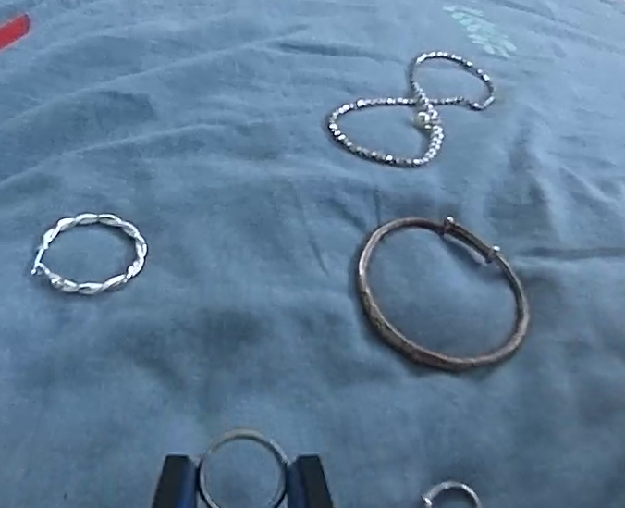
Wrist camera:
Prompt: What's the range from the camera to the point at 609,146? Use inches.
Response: 12.8 inches

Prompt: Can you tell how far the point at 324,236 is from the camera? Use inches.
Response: 8.6 inches

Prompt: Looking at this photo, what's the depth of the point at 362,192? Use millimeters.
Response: 238 millimeters

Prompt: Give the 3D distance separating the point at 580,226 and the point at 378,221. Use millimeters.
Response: 105 millimeters

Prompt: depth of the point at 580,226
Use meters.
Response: 0.254 meters

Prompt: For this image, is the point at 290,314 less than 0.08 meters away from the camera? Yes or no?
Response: no

